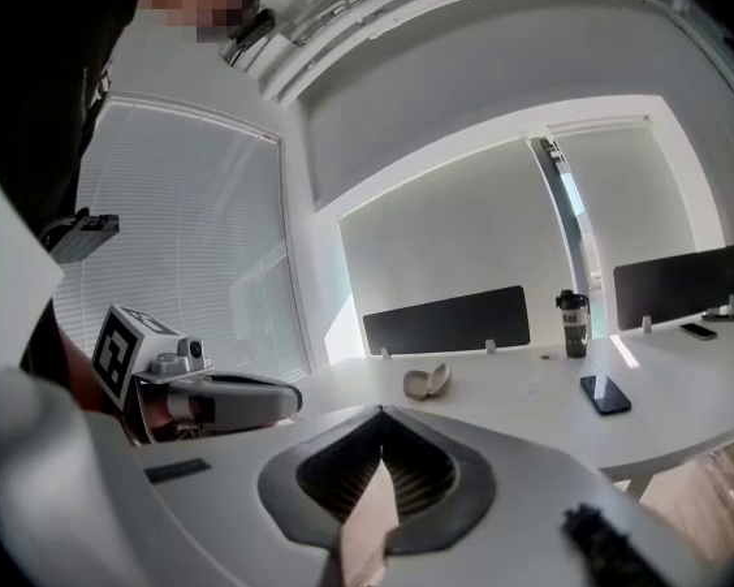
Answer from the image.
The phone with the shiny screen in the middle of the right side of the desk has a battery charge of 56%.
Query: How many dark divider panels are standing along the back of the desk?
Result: There are two dark divider panels.
Query: Looking at this photo, what's the depth of the spot at pixel (367, 141)? A rough figure will do.
Result: The depth is 1.13m.
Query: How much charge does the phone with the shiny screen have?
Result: 56%
Query: How far does the camera sit from the point located at (424, 383)? A rough figure will do.
Result: It's 0.59m away.
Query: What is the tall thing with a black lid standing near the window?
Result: A drink bottle
Query: Please verify whether the lens is less than 0.3m from the spot at pixel (393, 382).
Result: No.
Query: What's the additional depth of the spot at pixel (327, 130) compared with the spot at pixel (280, 218)? A rough figure will do.
Result: 0.20m behind.
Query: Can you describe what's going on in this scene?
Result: A gripper is held over a white desk in a bright office with covered windows, and another gripper-like device with a black-and-white marker cube is off to the left. A few personal items rest on the desk, and a person in dark clothing is partly visible at the left edge.
